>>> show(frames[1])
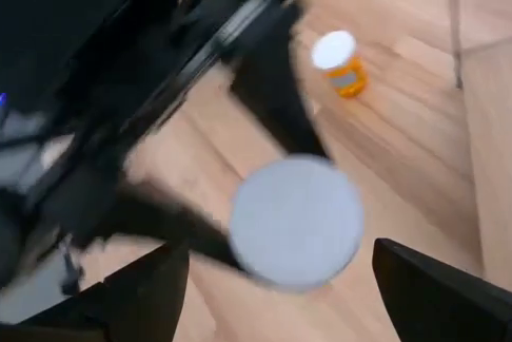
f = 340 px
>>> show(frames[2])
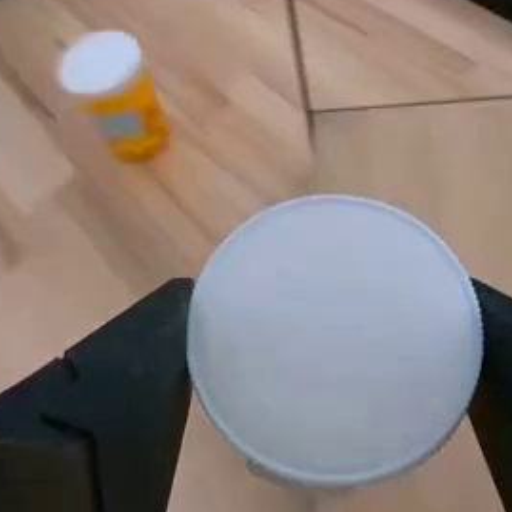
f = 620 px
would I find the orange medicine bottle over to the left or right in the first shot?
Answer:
Right
